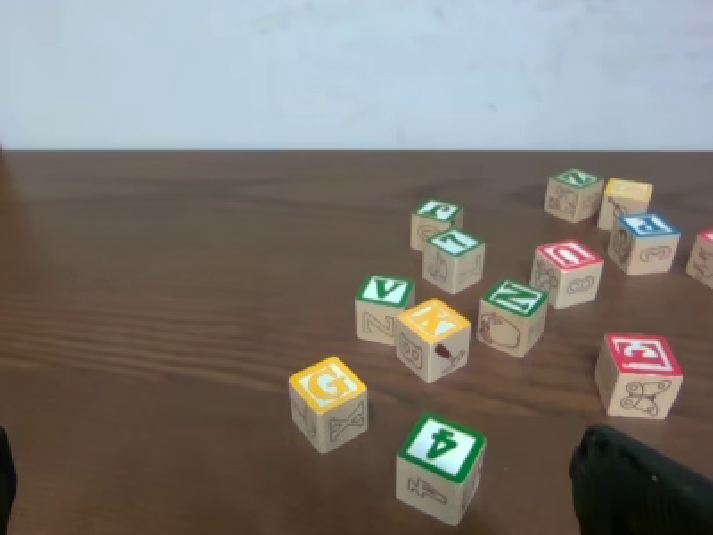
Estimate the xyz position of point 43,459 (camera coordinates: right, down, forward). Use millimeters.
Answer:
(-164, 101, 287)

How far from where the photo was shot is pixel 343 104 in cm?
60.4

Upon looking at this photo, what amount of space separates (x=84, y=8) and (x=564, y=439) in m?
0.60

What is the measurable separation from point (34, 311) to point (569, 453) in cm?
35.3

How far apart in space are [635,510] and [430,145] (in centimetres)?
55.9

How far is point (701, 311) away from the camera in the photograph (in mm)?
383

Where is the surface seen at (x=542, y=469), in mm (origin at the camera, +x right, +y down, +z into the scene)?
(86, 95, 286)

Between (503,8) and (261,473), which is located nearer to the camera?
(261,473)

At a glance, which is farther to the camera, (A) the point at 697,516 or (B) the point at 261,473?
(B) the point at 261,473

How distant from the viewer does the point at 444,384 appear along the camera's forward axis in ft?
1.09

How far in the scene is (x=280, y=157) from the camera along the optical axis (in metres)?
0.61

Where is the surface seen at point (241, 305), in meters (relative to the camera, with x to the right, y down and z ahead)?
(-0.080, 0.027, 0.396)

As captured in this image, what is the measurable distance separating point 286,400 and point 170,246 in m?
0.20

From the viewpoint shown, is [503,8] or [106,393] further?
[503,8]

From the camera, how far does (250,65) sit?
59.1 cm

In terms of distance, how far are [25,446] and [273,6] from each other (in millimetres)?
450

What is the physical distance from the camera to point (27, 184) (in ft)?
1.90

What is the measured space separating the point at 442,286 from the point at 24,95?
1.816 ft

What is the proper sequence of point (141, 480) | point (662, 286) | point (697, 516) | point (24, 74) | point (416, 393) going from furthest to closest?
point (24, 74)
point (662, 286)
point (416, 393)
point (141, 480)
point (697, 516)

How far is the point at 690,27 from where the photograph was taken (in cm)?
53.0

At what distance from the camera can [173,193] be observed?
549mm

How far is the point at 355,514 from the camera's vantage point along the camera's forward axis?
0.26 m

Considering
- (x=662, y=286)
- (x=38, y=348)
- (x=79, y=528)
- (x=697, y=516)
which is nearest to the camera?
(x=697, y=516)
